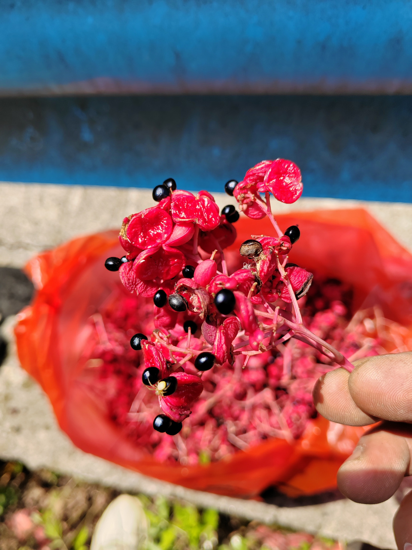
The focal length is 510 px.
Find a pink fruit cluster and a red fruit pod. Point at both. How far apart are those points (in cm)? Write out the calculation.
Pink fruit cluster: pixel (207, 286), depth ≈ 14.6 cm
Red fruit pod: pixel (159, 263), depth ≈ 15.6 cm
Gap across the image ≈ 1.7 cm
Depth gap = 15.6 - 14.6 = 1.0 cm
Total distance = √(gap across the image² + depth gap²) = √(1.7² + 1.0²) = 2.0 cm
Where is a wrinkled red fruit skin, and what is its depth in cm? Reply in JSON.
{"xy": [182, 396], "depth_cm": 15.0}
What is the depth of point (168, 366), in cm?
15.0
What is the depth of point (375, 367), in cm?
20.0
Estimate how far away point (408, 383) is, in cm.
19.7
